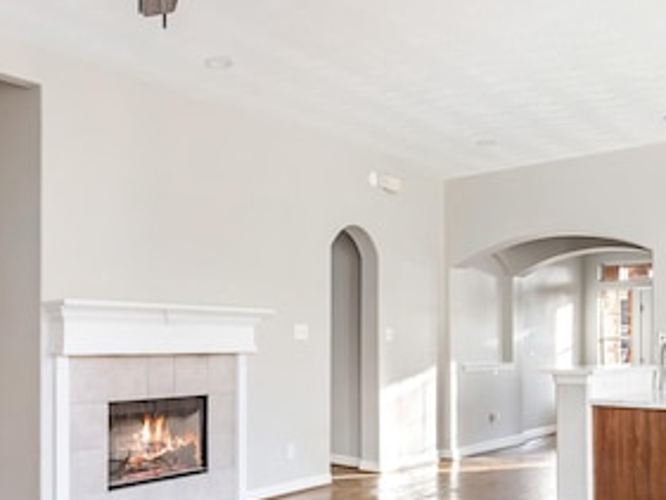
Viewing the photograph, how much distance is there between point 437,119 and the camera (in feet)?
20.4

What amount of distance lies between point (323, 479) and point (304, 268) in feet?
5.84

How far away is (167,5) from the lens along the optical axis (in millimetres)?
2831

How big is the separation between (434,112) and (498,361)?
12.8ft

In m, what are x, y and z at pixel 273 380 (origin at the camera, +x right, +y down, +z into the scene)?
(-0.48, 1.03, 5.96)

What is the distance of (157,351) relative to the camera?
15.9 ft

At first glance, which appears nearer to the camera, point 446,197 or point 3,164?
point 3,164

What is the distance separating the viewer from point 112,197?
4794 mm

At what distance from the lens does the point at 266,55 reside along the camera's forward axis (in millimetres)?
4732

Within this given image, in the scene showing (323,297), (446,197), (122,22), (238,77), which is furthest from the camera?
(446,197)

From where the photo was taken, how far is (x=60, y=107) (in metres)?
4.54

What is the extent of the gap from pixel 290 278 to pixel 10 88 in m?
2.60

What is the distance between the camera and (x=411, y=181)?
7.79m

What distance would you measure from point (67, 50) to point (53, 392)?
6.70 feet

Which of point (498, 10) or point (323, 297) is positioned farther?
point (323, 297)

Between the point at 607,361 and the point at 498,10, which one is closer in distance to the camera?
the point at 498,10

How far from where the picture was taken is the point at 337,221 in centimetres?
672

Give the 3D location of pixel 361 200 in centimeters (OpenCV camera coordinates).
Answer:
(22, -43, 701)

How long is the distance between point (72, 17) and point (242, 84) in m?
1.43

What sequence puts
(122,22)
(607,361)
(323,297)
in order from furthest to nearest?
(607,361), (323,297), (122,22)

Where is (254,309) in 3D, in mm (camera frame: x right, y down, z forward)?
(-596, 446, 5622)

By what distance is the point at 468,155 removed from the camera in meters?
7.33

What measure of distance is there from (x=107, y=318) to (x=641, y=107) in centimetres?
415
